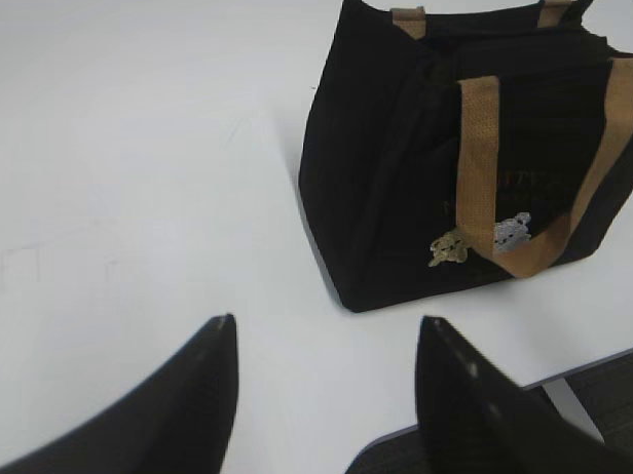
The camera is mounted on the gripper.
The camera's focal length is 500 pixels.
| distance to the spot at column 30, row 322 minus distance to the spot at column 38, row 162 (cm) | -9 |
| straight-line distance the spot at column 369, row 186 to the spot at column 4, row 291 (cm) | 29 |
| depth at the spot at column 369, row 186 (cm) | 33 |
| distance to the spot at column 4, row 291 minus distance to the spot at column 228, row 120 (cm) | -13 |
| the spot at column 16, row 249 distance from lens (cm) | 41 |
